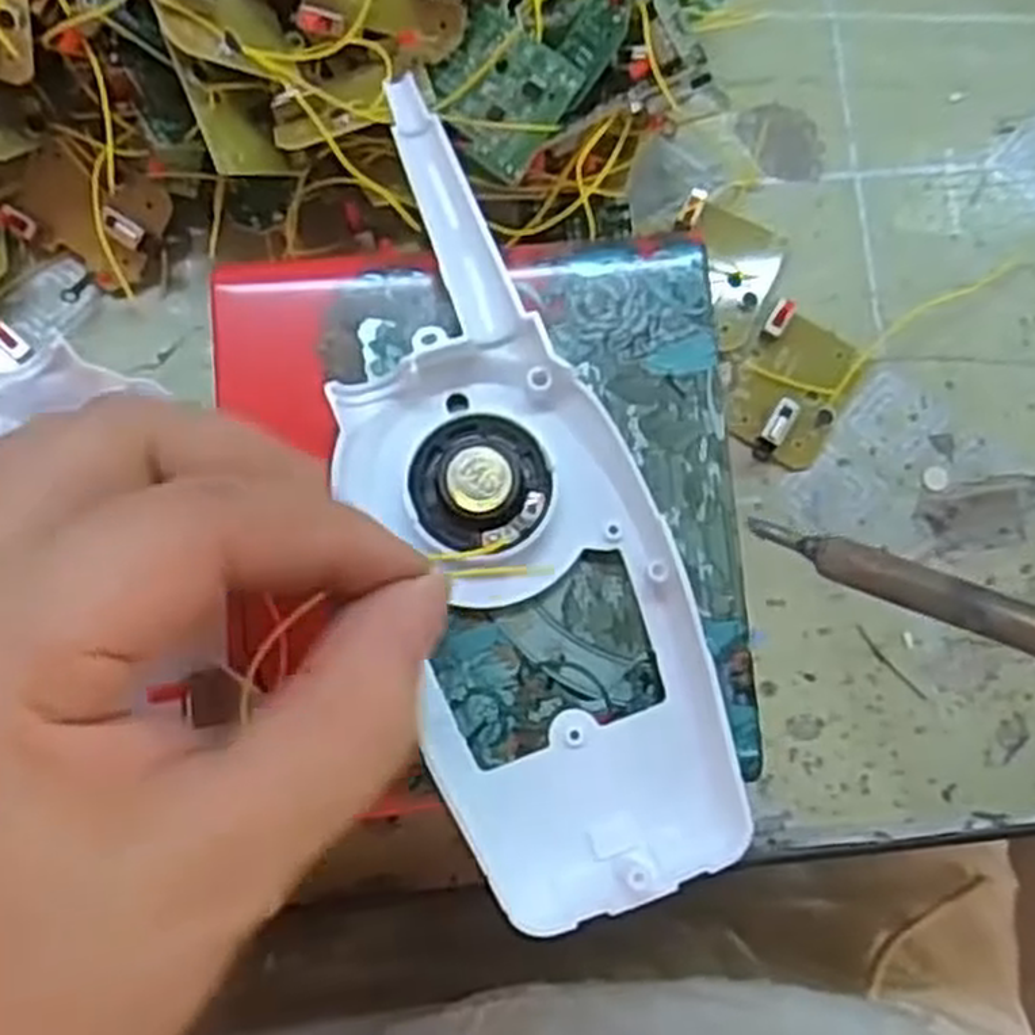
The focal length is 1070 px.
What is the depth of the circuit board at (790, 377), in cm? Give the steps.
Endpoints: (831, 330), (760, 459)
True span ~ 4.4 cm
Apparent span = sqrt((831 - 760)**2 + (459 - 330)**2) = 147 px
Distance = focal length * true span / apparent span = 1070 * 4.4 / 147 = 32.0 cm
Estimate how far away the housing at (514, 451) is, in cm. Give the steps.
Endpoints: (395, 78), (666, 897)
True span ~ 17.0 cm
Apparent span = sqrt((666 - 395)**2 + (897 - 78)**2) = 863 px
Distance = focal length * true span / apparent span = 1070 * 17.0 / 863 = 21.1 cm
